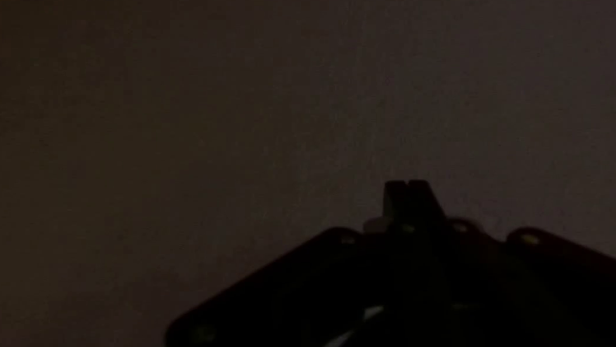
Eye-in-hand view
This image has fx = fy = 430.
more remote of the surface at <120, 156> and the surface at <221, 273> = The surface at <120, 156>
front-most of the surface at <470, 77>, the surface at <597, 161> = The surface at <597, 161>
the surface at <559, 167> vs the surface at <385, 120> nearer camera = The surface at <559, 167>
distance camera to the surface at <213, 223> = 25 centimetres
distance between the surface at <120, 156> and the surface at <470, 77> = 25 centimetres
estimated 3D distance, the surface at <385, 120> to the surface at <213, 223> = 13 centimetres
